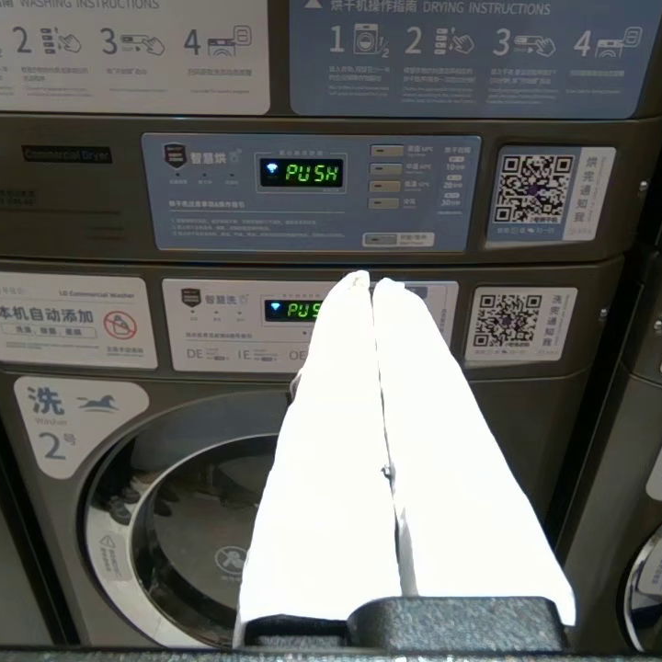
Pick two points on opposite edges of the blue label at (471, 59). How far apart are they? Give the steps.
True size ≈ 28.1 cm
Endpoints: (291, 59), (648, 59)
Size in pixels = 648 - 291 = 357 px
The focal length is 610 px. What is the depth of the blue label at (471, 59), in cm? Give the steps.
Distance from the camera = focal length · true size / size in pixels = 610 · 28.1 / 357 = 48.0 cm
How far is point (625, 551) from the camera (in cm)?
75.5
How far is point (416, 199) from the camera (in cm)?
52.4
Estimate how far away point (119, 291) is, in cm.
57.4
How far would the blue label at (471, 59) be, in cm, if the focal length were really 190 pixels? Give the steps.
Distance from the camera = focal length · true size / size in pixels = 190 · 28.1 / 357 = 15.0 cm
